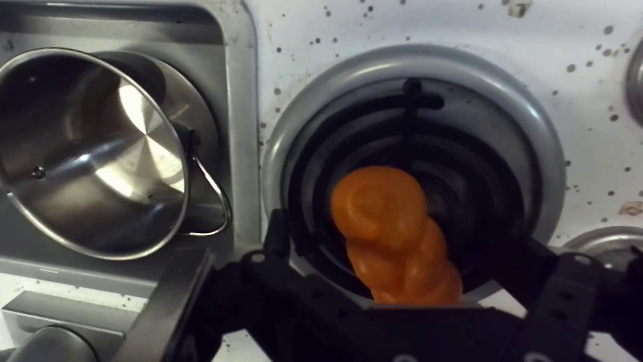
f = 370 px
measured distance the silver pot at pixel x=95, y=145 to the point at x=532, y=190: 275 mm.
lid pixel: Lid not visible.
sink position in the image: x=242, y=125
